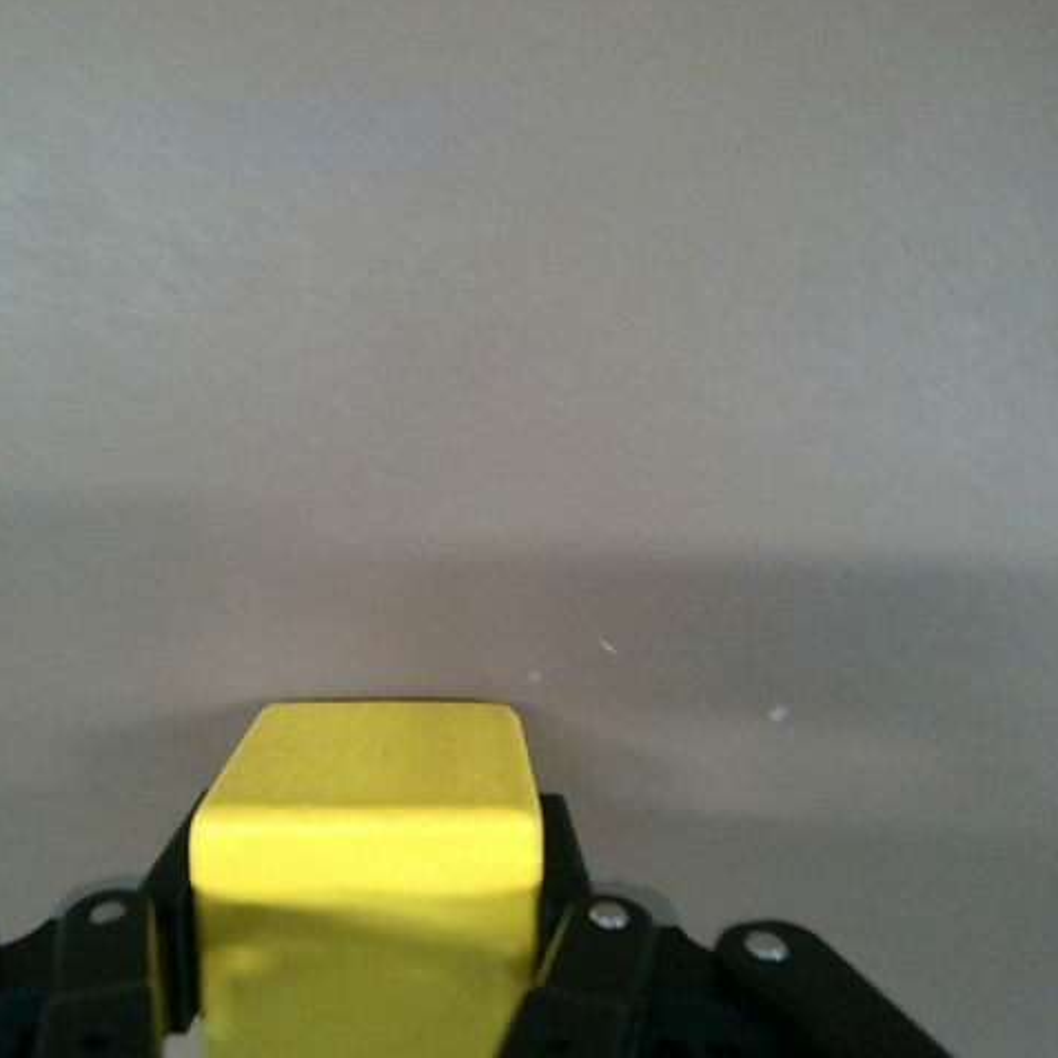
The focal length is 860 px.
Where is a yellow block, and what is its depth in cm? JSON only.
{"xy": [367, 848], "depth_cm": 12.1}
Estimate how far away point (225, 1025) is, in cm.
12.2
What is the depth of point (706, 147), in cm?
15.6
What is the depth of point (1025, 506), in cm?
16.5
